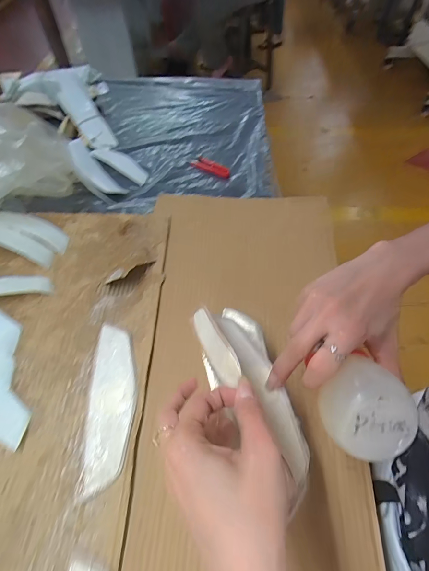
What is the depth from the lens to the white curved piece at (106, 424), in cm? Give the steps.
Opposite edges: (116, 326), (94, 495)
Actual span across the view ~ 18.5 cm
Apparent span = sqrt((116 - 94)**2 + (495 - 326)**2) = 170 px
Focal length ~ 310 px
Distance = focal length * actual span / apparent span = 310 * 18.5 / 170 = 33.7 cm
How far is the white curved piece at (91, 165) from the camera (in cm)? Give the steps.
Opposite edges: (71, 141), (120, 194)
Actual span across the view ~ 12.9 cm
Apparent span = sqrt((120 - 71)**2 + (194 - 141)**2) = 72 px
Distance = focal length * actual span / apparent span = 310 * 12.9 / 72 = 55.5 cm
